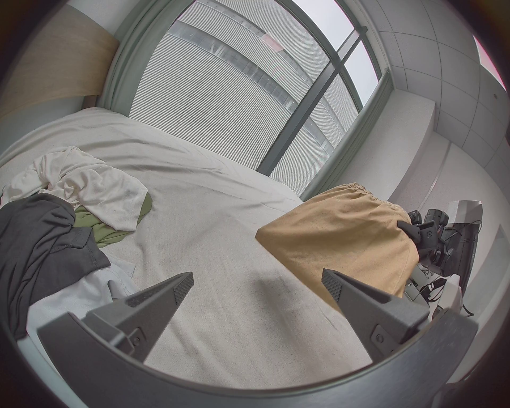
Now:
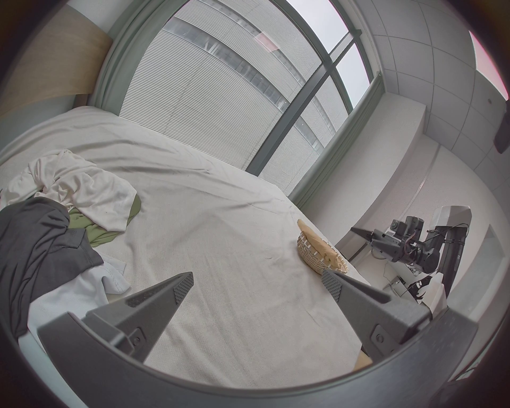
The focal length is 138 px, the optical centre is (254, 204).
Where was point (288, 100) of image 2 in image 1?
[296, 101]
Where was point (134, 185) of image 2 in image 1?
[144, 183]
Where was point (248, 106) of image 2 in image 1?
[258, 105]
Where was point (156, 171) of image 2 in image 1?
[167, 170]
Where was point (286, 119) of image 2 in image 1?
[295, 119]
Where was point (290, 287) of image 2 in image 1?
[308, 290]
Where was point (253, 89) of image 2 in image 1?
[262, 88]
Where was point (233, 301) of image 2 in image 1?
[250, 306]
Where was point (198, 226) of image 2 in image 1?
[212, 226]
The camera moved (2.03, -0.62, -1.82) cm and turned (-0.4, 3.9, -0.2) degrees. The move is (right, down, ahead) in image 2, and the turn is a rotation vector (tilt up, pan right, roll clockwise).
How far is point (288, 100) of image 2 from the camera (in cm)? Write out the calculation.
Same point in image 1: (296, 101)
Lens distortion: too large to triangulate
Estimated depth ≈ 122.7 cm
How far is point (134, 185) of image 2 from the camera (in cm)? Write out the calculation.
Same point in image 1: (144, 183)
Lens distortion: too large to triangulate
Estimated depth ≈ 30.8 cm
